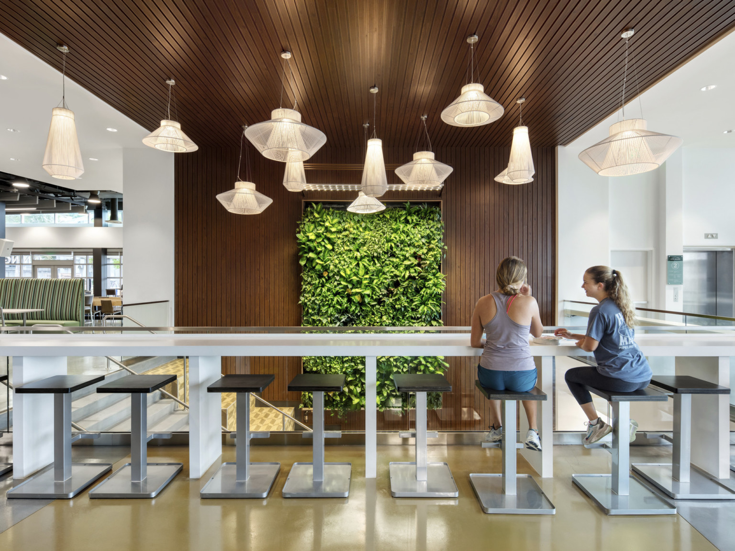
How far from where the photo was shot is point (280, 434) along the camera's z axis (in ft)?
10.4

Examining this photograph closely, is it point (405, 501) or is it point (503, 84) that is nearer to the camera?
point (405, 501)

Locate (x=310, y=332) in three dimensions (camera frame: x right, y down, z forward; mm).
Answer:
(-462, 458, 3348)

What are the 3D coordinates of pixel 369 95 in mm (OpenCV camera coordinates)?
(20, -2175, 5012)

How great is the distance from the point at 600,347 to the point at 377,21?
312 cm

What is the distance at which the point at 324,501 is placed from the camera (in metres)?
2.41

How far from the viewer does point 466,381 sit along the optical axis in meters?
2.90

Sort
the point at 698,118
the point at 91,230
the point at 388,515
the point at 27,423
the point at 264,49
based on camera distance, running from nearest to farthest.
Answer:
1. the point at 388,515
2. the point at 27,423
3. the point at 264,49
4. the point at 698,118
5. the point at 91,230

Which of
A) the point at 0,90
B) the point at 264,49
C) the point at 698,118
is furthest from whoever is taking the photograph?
the point at 698,118

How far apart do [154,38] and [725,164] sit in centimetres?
907

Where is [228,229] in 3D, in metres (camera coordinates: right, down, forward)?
(-2.33, -0.76, 6.93)

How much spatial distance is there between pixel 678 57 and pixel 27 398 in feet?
20.3

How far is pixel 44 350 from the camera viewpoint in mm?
2604

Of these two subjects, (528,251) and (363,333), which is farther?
(528,251)

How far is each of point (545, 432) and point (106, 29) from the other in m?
4.80

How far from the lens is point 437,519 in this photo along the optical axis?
2.23m

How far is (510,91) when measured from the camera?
4871 millimetres

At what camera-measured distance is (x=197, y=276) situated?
6926 millimetres

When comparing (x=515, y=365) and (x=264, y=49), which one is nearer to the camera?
(x=515, y=365)

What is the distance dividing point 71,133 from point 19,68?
6.96 feet

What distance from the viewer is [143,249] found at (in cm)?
690

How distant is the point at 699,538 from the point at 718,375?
109 cm

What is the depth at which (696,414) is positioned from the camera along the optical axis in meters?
2.77
